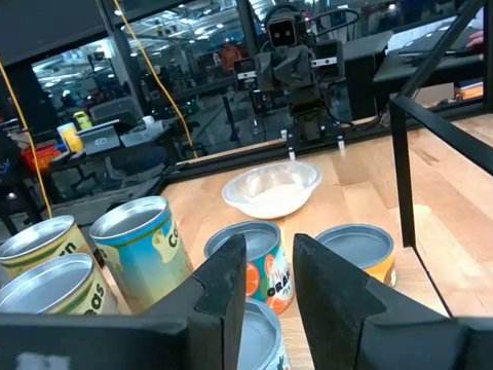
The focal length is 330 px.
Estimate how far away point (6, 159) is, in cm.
221.9
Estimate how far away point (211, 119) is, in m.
3.580
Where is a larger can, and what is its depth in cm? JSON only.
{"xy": [135, 232], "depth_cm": 26.2}
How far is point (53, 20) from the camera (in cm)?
305.8
